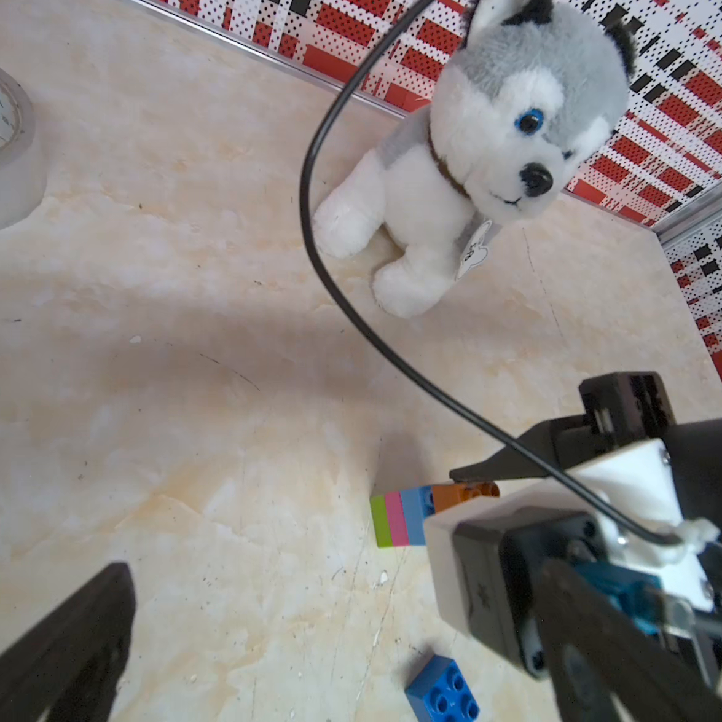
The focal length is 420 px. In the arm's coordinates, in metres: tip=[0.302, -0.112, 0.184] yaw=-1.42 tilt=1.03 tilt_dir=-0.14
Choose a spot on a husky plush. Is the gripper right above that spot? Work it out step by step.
Husky plush: pixel (475, 162)
Going straight down, the gripper lands at: (198, 586)
Error right in the image ≈ 0.113 m
Error up in the image ≈ 0.222 m
Image right, in the arm's axes = (cos(yaw), sin(yaw)) = (cos(-1.42), sin(-1.42)) = (0.150, -0.989)
Image up, in the arm's axes = (-sin(yaw), cos(yaw)) = (0.989, 0.150)
Move = error right × image right + error up × image up = 0.113 × (0.150, -0.989) + 0.222 × (0.989, 0.150) = (0.237, -0.078) m
New position = tip + move = (0.302, -0.112) + (0.237, -0.078) = (0.539, -0.190) m
Length of the move = √(0.237² + (-0.078)²) = 0.250 m
Lined up (within 0.02 m)? 0.250 ≥ 0.02, so no
